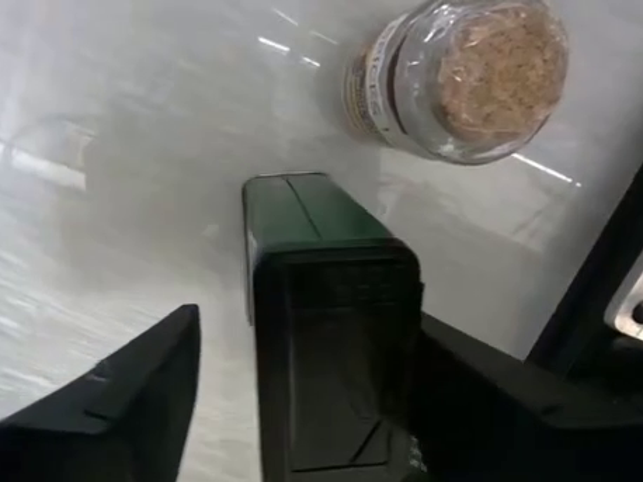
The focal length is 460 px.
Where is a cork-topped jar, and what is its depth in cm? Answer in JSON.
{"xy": [465, 72], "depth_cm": 10.0}
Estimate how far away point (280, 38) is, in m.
0.151
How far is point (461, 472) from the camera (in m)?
0.078
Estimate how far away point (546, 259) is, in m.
0.185
